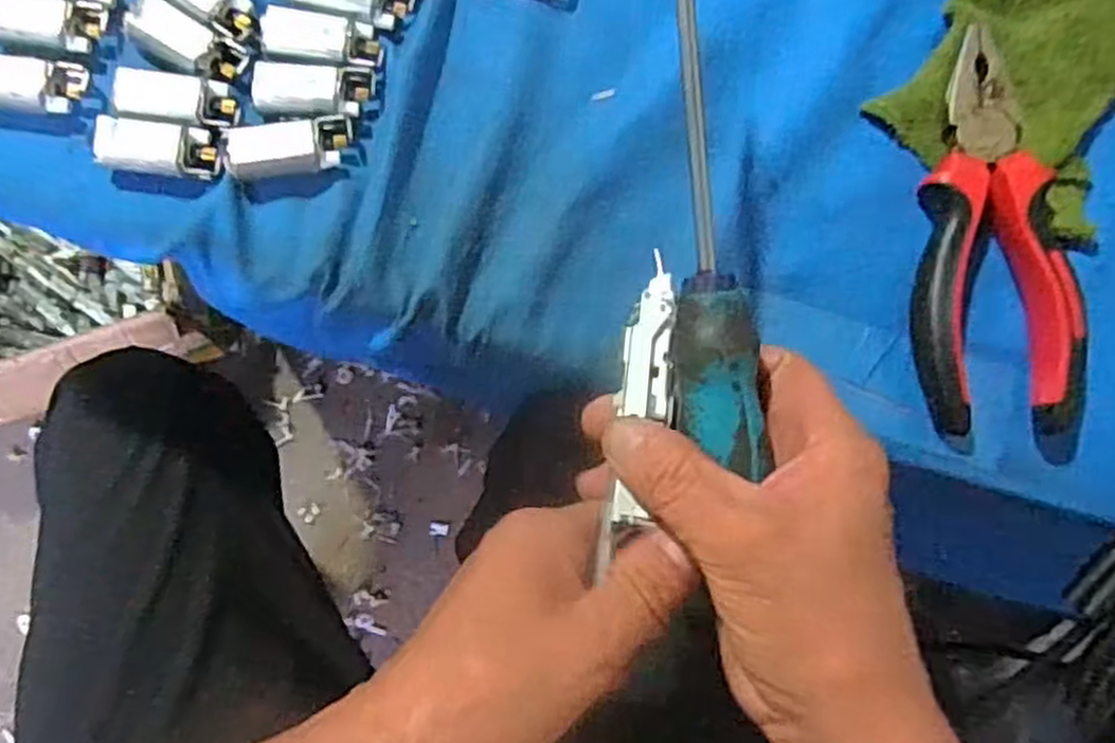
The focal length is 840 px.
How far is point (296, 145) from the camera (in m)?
0.317
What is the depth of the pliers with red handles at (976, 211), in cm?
32.0
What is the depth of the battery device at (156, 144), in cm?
32.4
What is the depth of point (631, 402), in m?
0.284
